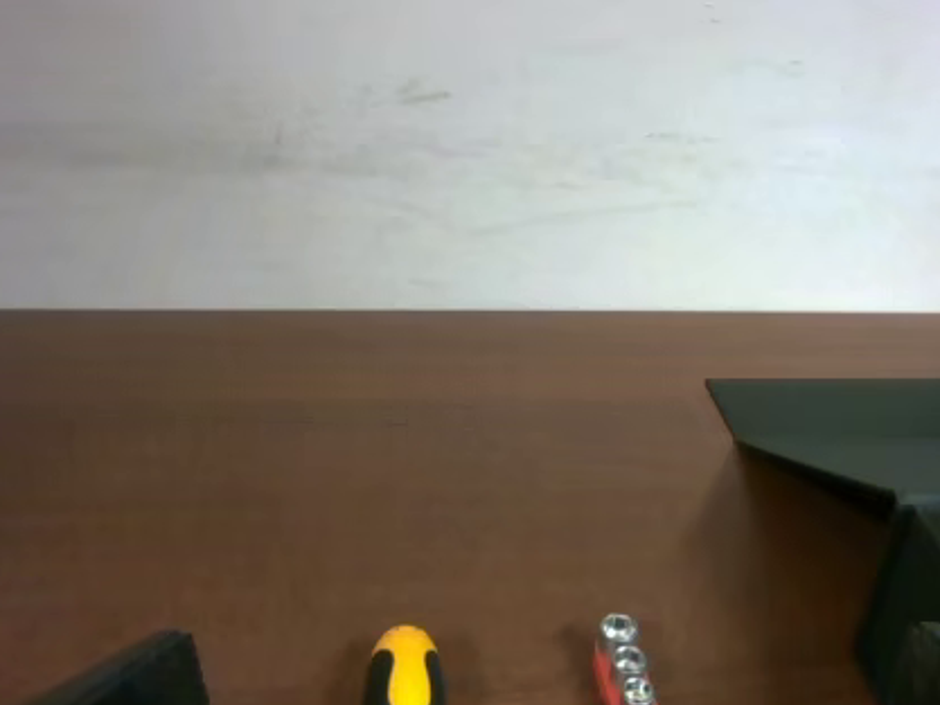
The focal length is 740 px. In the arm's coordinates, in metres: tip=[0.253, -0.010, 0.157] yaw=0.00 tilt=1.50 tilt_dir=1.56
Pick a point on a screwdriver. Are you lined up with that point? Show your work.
Screwdriver: pixel (404, 699)
Going straight down, the gripper lands: below the picture
Offset right in the picture: about -0.045 m
Offset up in the picture: about 0.102 m
Picture right, in the arm's axes = (cos(yaw), sin(yaw)) = (cos(0.00), sin(0.00)) = (1.000, 0.000)
Picture up, in the arm's axes = (-sin(yaw), cos(yaw)) = (0.000, 1.000)
Move = offset right * picture right + offset up * picture up = -0.045 * (1.000, 0.000) + 0.102 * (0.000, 1.000) = (-0.045, 0.102) m
Target = tip + move = (0.253, -0.010) + (-0.045, 0.102) = (0.208, 0.092) m
Distance to move = sqrt((-0.045)^2 + 0.102^2) = 0.111 m
Lined up (within 0.02 m)? 0.111 >= 0.02, so no
